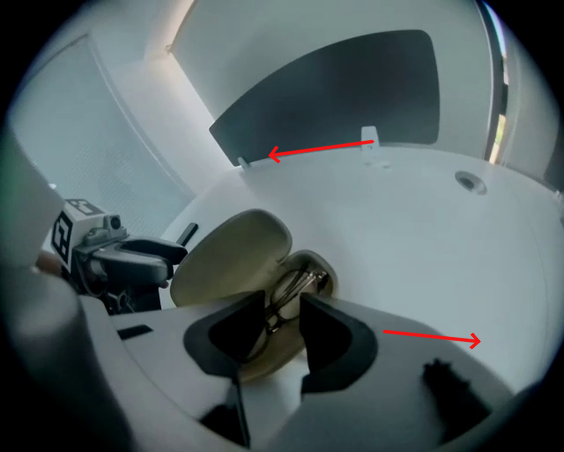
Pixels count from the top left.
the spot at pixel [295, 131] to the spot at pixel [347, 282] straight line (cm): 39.9
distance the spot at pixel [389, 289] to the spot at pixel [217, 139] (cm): 77.6
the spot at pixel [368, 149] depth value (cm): 26.4
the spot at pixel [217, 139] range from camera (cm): 53.1
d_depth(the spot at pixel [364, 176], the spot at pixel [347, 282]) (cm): 9.1
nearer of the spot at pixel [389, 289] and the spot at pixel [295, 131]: spot at pixel [389, 289]
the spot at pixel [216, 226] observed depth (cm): 34.1
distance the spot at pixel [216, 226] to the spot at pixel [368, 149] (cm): 44.0
